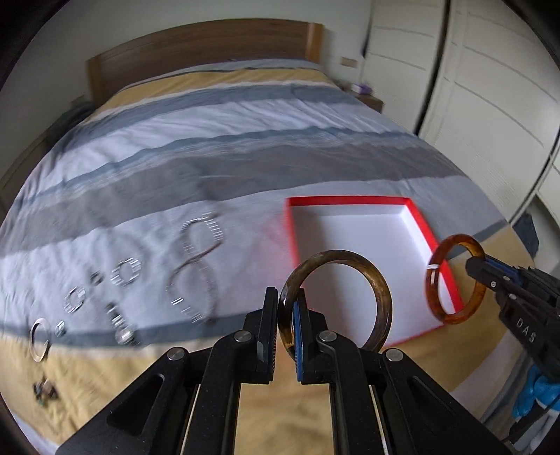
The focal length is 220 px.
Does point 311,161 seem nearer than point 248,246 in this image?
No

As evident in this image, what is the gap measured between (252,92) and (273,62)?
1.935 feet

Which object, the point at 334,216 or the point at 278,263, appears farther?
the point at 334,216

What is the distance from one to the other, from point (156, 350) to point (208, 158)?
0.360 meters

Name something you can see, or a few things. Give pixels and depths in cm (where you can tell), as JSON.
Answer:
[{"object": "red box", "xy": [350, 200], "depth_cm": 29.9}, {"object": "silver ring", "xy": [39, 336]}, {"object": "dark brown bangle", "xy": [380, 298]}, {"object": "chain necklace", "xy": [196, 259]}]

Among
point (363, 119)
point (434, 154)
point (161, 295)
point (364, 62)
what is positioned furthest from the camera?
point (364, 62)

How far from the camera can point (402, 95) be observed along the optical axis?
3.926 ft

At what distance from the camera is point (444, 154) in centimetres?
104.8

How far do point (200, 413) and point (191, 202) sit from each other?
1.050 feet

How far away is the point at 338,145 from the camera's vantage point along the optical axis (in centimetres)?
47.6

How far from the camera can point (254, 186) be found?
351 mm

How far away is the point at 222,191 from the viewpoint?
33.6 cm

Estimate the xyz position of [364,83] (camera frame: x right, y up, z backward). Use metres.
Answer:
(0.738, 1.447, -1.524)

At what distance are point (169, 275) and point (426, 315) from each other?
0.332 meters

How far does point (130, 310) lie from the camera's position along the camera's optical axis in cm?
20.0

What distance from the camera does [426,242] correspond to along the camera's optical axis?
0.861 feet

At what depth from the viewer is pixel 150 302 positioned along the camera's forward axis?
0.691ft

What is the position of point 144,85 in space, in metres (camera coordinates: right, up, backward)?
(-0.832, 0.912, -0.829)
